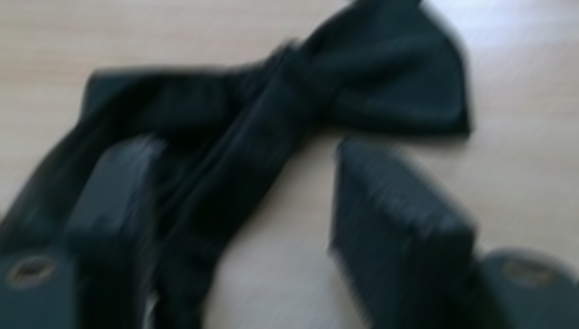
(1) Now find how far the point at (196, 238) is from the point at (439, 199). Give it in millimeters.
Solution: ~48 millimetres.
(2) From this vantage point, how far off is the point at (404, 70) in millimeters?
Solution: ~146 millimetres.
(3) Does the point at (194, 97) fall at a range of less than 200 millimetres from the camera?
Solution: Yes.
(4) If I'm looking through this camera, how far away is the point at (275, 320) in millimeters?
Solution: ~117 millimetres.
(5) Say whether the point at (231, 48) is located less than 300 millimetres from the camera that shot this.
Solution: Yes.
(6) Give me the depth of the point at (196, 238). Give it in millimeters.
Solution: ~107 millimetres.
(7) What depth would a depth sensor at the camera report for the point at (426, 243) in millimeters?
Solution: ~73 millimetres.
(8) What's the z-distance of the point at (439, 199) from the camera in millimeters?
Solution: ~81 millimetres.
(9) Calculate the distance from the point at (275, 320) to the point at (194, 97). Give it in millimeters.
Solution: ~55 millimetres.
